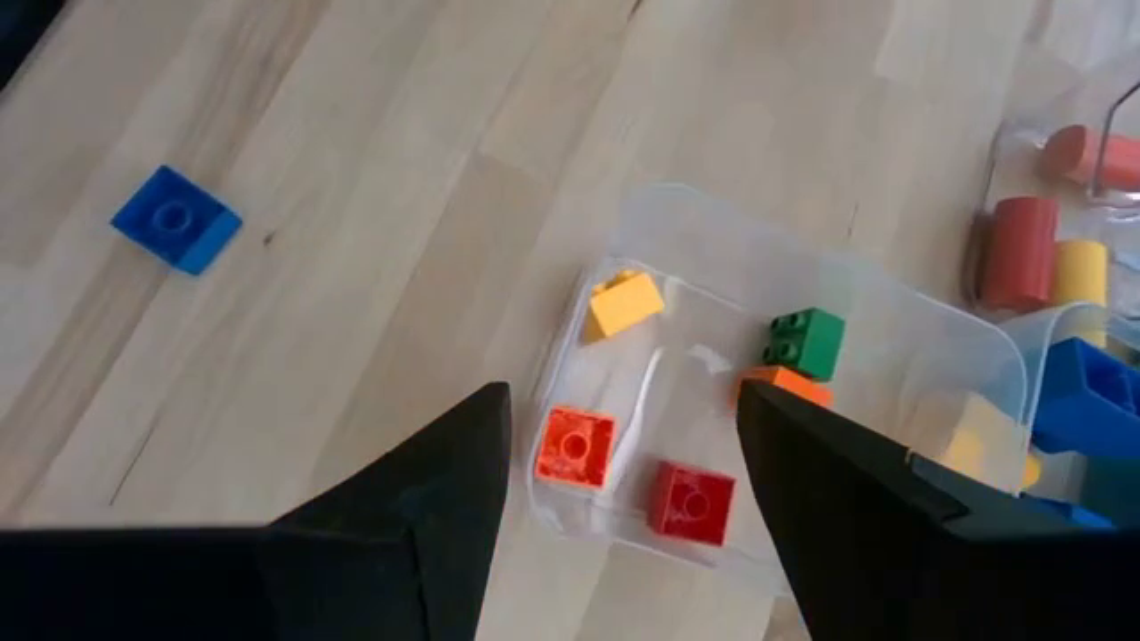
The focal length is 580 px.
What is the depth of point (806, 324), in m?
0.282
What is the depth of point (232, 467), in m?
0.250
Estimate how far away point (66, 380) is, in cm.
24.1
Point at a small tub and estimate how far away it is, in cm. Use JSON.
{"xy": [927, 357], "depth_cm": 32.8}
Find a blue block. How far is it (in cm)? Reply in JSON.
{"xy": [175, 218], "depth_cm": 23.8}
